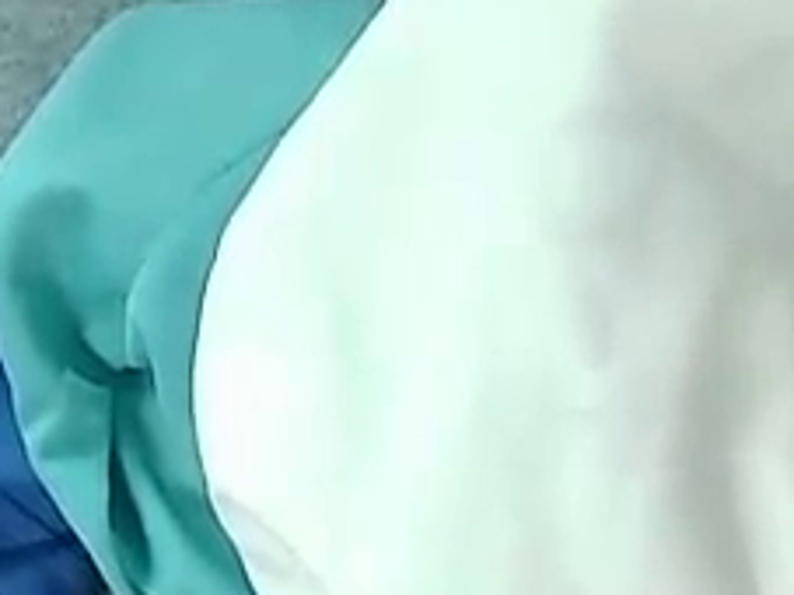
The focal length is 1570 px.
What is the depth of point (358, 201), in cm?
25.6
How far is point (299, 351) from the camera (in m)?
0.257
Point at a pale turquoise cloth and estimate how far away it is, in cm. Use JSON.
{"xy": [103, 211], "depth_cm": 27.9}
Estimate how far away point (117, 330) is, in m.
0.292
